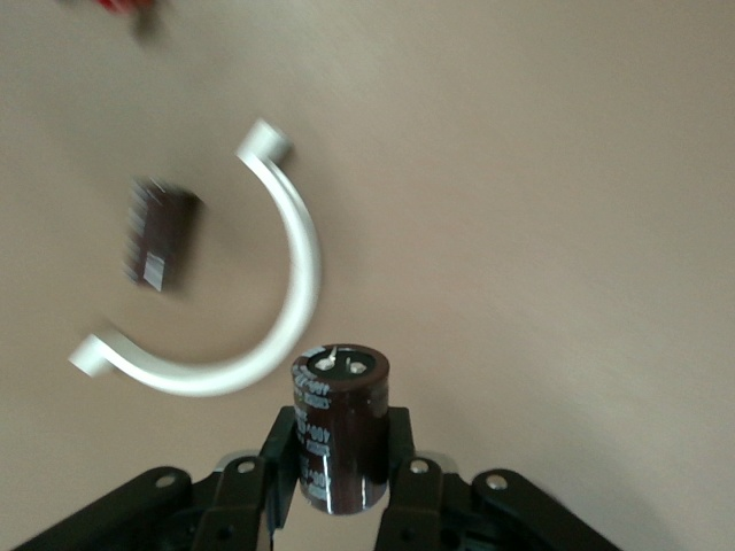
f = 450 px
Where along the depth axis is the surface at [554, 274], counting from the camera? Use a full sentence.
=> The distance between the lens and the surface at [554, 274] is 27.2 cm.
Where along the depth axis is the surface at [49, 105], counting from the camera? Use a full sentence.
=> The distance between the lens and the surface at [49, 105] is 28.1 cm.
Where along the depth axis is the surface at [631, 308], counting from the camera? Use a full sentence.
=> The distance between the lens and the surface at [631, 308] is 27.1 cm.
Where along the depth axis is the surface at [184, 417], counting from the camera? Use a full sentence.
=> The distance between the lens and the surface at [184, 417] is 31.0 cm.
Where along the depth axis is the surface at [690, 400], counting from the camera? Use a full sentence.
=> The distance between the lens and the surface at [690, 400] is 27.7 cm.
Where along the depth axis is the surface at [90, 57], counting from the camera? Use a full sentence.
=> The distance between the lens and the surface at [90, 57] is 27.4 cm.
